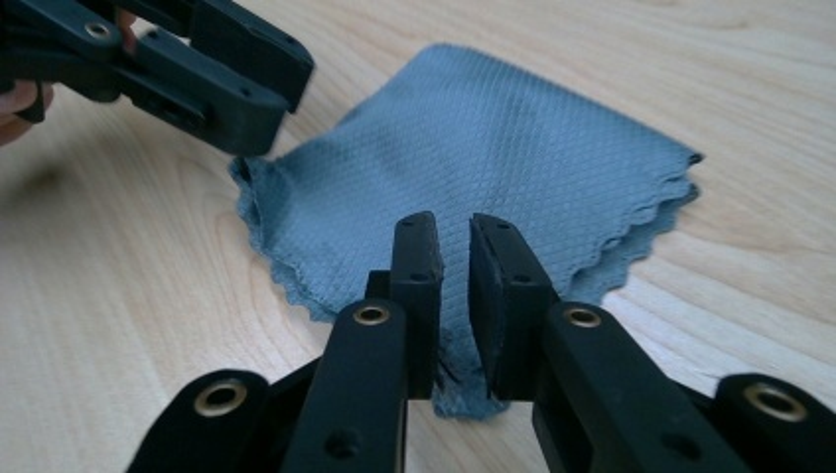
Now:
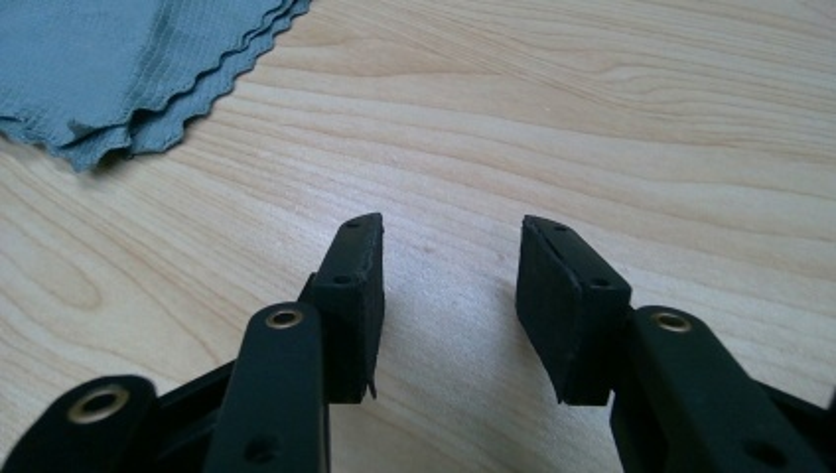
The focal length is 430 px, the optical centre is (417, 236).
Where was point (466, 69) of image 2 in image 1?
out of view
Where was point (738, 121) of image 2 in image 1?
out of view
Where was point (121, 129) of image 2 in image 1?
hidden
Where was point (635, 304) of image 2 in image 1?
on the gripper
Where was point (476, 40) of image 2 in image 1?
out of view
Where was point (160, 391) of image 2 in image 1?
on the gripper
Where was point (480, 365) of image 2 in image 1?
out of view
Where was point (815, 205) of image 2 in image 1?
out of view
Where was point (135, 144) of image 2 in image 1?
hidden
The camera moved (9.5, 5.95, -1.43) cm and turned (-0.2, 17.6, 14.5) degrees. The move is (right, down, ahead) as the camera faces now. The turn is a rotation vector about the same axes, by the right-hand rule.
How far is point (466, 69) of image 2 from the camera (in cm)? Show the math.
In image 1: out of view, so can't triangulate
Depth ≈ 16.1 cm
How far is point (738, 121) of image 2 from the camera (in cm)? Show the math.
In image 1: out of view, so can't triangulate
Depth ≈ 14.3 cm
